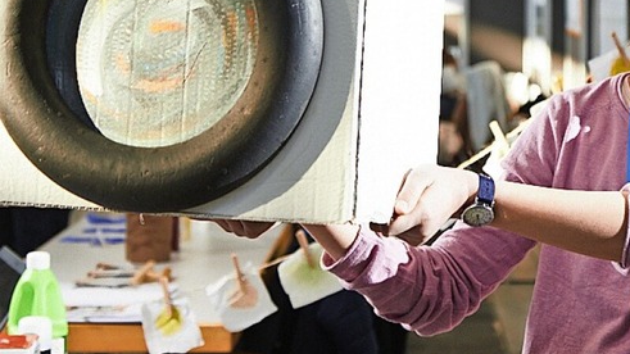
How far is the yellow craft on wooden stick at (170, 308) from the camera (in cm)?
277.3
